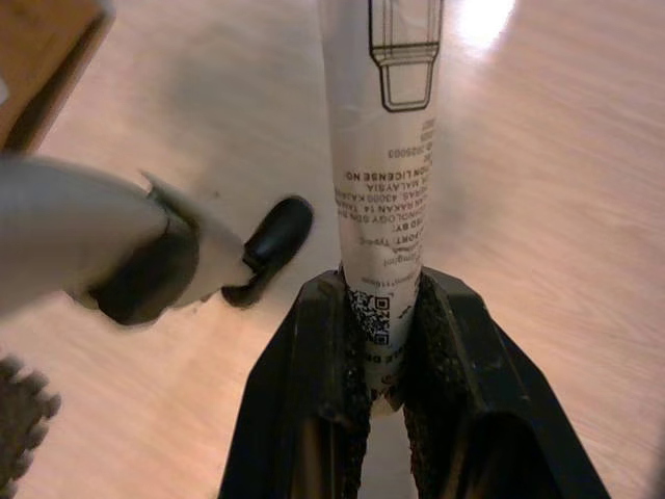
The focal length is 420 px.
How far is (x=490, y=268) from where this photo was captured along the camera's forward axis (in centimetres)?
59.1

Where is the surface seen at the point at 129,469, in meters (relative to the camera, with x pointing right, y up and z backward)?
(-0.294, -0.328, -0.614)

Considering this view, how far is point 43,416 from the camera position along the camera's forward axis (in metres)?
0.630

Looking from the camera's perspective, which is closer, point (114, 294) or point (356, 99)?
point (356, 99)

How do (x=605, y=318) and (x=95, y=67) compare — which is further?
(x=95, y=67)

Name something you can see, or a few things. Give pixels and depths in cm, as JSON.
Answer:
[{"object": "white tube", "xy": [381, 124], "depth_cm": 6.2}]

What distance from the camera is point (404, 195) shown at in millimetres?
66

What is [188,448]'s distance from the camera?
0.606 m

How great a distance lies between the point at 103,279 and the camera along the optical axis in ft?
0.873

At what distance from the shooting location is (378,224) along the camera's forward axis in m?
0.067

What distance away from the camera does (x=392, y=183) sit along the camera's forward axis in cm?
6.5

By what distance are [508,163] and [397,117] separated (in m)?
0.604

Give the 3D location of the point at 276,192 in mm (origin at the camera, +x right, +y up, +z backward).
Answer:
(-87, 84, -680)

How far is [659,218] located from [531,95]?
243 mm

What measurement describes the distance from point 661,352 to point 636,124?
0.315 metres

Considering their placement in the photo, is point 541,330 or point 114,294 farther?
point 541,330

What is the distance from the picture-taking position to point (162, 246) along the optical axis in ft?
0.958
